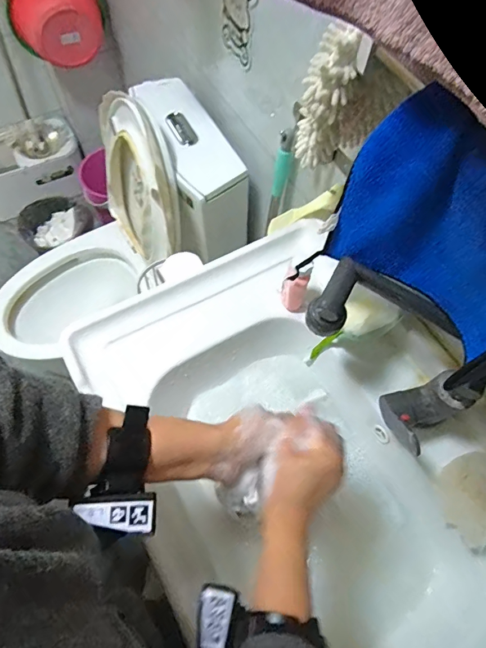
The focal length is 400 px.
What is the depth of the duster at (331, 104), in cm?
40.7
